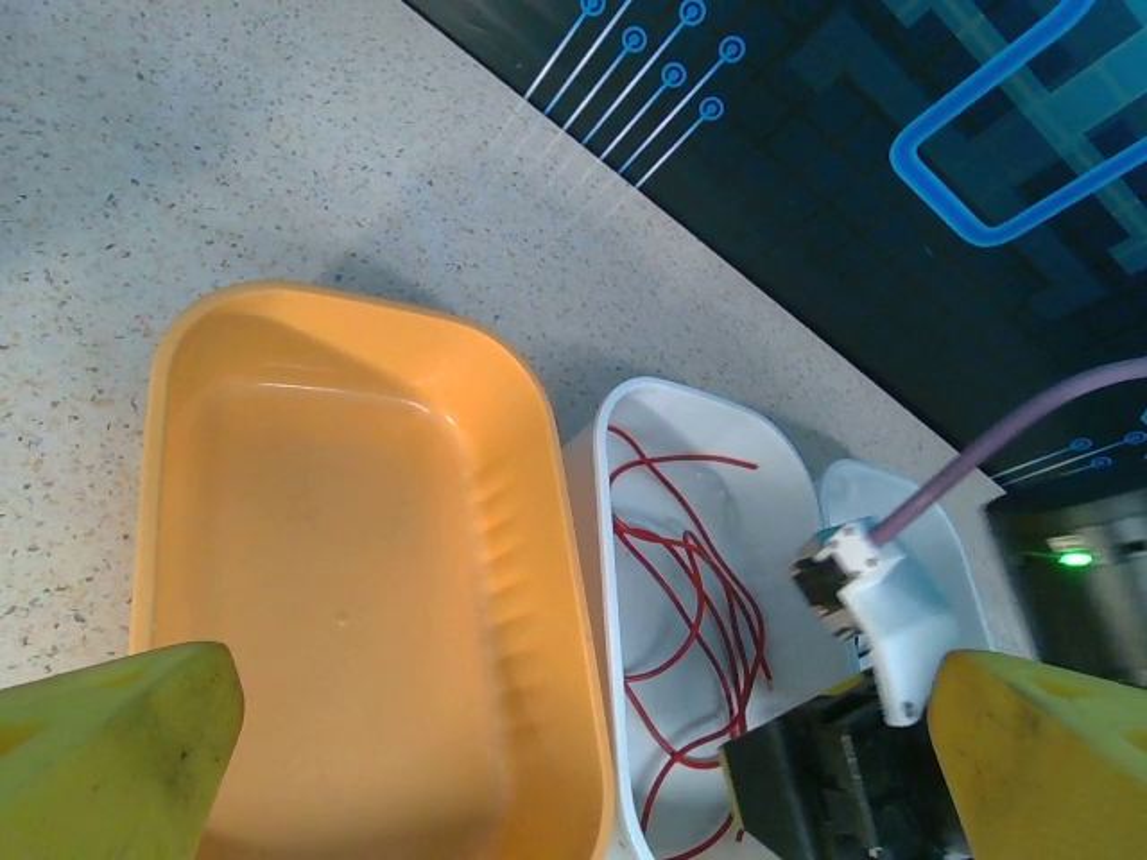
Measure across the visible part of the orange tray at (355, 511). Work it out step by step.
Physical size ≈ 16.1 cm
Opposite edges: (137, 571), (577, 571)
Size in the image = 577 - 137 = 440 px
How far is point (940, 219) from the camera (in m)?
0.532
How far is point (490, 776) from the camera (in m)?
0.302
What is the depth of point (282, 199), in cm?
36.4
